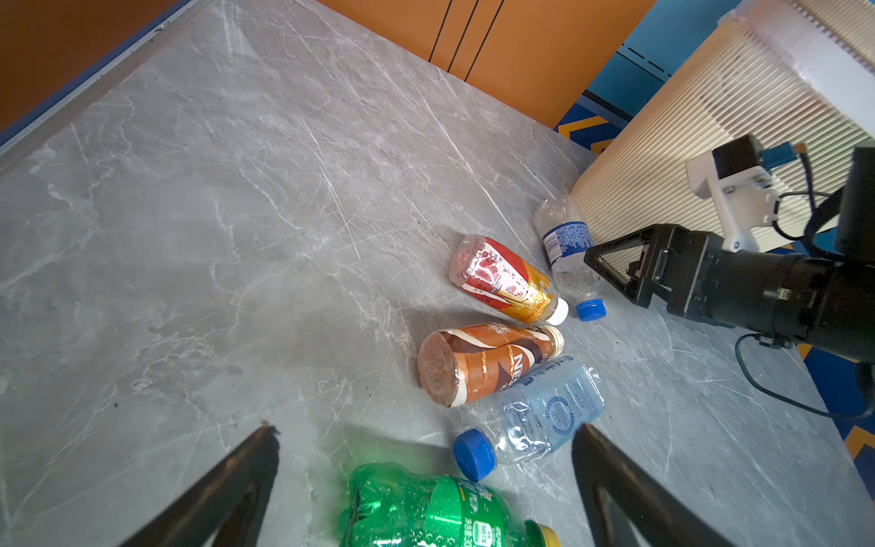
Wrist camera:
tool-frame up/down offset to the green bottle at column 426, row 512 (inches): 5 down
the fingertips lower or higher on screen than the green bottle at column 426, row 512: higher
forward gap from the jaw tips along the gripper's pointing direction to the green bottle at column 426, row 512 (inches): 2
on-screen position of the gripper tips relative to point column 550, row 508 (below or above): above
